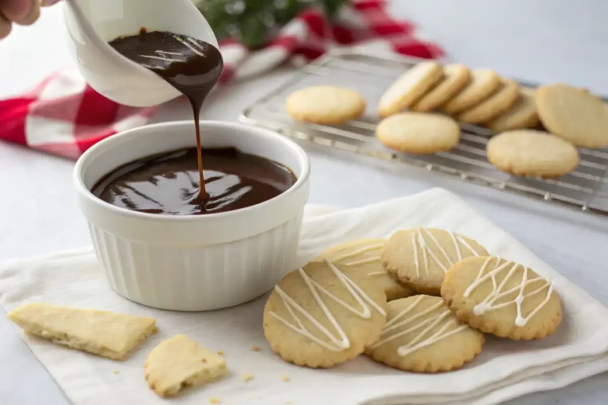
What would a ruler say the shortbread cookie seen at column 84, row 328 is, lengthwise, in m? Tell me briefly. around 0.061 metres
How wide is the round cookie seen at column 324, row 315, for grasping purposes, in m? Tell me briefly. 0.051 metres
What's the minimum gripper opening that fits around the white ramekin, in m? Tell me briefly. 0.091 metres
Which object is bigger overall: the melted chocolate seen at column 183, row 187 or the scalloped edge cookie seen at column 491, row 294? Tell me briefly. Looks like the melted chocolate.
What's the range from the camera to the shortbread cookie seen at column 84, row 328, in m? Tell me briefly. 0.454 metres.
